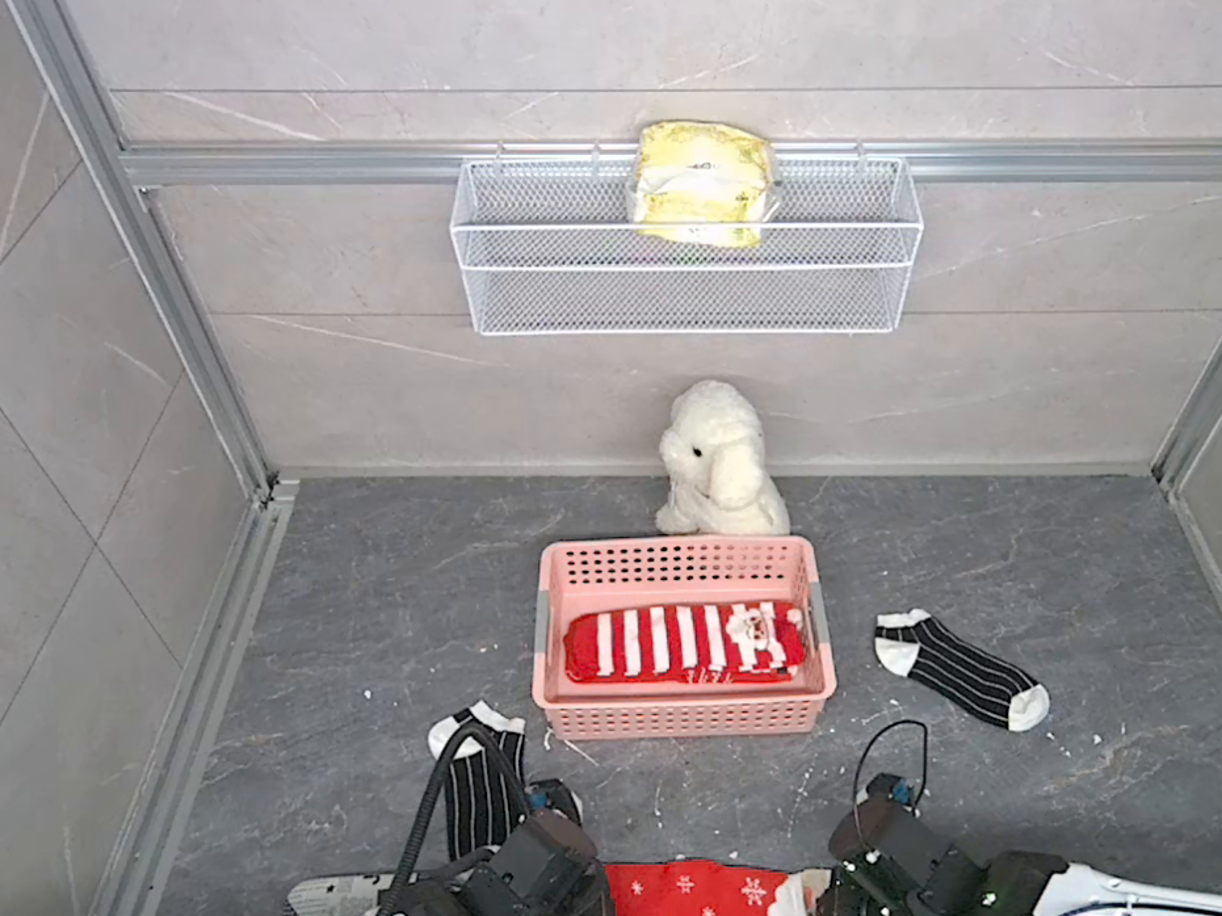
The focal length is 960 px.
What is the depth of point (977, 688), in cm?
102.5
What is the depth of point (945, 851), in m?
0.678
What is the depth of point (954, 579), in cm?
113.1
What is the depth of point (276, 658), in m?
1.062
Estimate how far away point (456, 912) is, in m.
0.641
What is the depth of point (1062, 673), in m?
1.042
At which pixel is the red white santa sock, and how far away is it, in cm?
(683, 643), 102.2 cm
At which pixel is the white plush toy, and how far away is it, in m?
(710, 450), 0.995 m
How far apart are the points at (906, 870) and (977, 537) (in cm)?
60.1
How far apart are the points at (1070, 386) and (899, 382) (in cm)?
20.8
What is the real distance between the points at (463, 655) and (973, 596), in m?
0.589
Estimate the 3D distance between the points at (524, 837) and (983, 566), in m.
0.688
